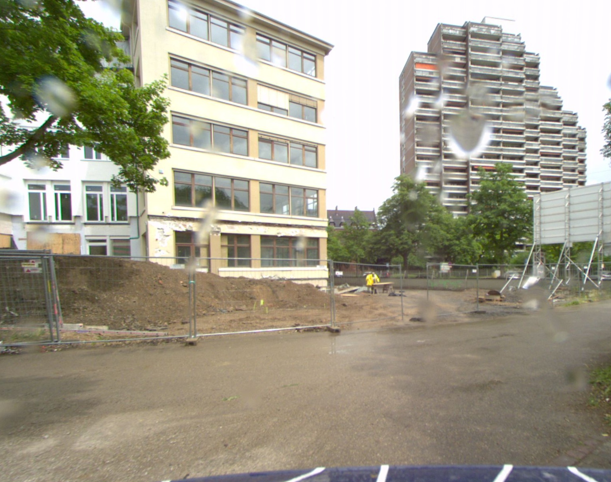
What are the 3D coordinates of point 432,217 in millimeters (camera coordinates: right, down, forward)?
(14544, -2676, 39524)

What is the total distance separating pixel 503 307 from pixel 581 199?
10.6 m

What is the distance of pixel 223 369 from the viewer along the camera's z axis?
708 cm

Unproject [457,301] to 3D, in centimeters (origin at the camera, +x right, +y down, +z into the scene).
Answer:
(962, 372, 2128)

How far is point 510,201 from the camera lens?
94.0 feet

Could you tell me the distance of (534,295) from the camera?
20029 millimetres

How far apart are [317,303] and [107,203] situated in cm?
2143

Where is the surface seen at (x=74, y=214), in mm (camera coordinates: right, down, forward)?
(-16627, -1654, 32547)

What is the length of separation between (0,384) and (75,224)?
94.2ft

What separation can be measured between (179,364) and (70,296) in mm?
6958

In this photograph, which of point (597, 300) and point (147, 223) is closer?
point (597, 300)

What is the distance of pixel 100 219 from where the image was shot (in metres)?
32.7

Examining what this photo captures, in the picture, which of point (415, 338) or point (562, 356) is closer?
point (562, 356)

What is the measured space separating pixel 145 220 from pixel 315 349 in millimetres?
22742

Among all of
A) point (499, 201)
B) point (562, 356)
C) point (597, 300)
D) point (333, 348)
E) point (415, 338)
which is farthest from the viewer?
point (499, 201)

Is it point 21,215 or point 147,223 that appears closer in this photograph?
point 147,223

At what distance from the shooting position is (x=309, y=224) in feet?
104

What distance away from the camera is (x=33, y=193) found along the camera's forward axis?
33.1 metres

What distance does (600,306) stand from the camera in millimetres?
15069

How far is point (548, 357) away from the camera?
6.47m

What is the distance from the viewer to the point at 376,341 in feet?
28.9

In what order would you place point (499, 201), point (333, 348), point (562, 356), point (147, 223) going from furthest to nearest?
point (499, 201) → point (147, 223) → point (333, 348) → point (562, 356)

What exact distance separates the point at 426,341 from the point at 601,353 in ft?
13.3
